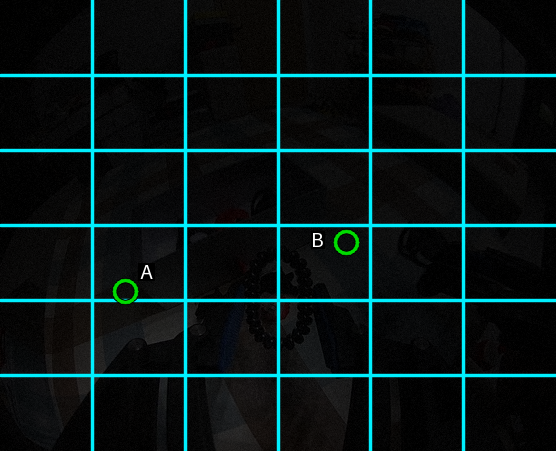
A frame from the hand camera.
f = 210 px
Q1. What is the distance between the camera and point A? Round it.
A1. around 8 in

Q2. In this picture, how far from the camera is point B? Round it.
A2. around 9 in

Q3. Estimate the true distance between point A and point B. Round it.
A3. around 10 in

